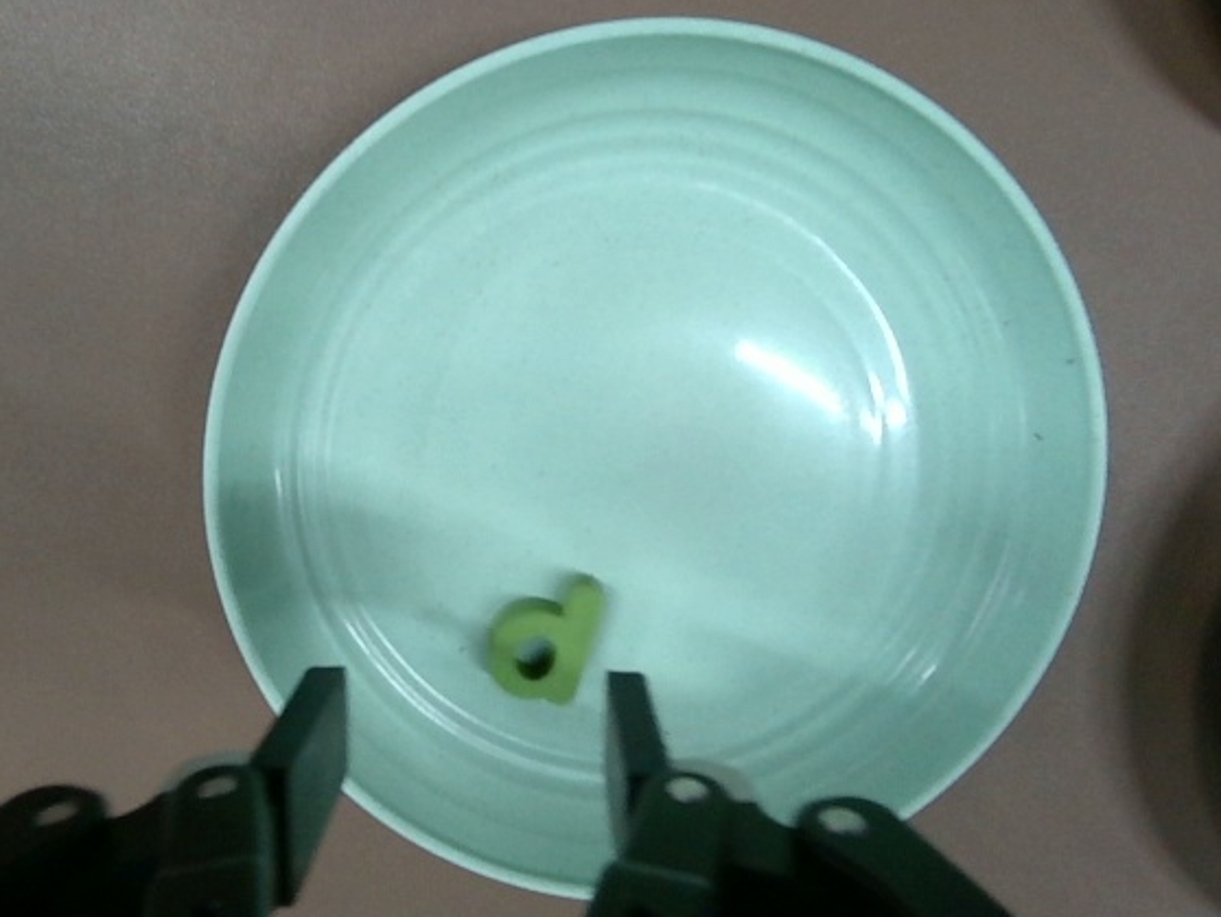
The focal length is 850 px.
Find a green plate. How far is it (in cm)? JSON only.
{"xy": [699, 324], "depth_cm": 20.2}
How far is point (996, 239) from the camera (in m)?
0.18
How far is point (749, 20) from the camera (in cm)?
19.4
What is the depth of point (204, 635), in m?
0.21
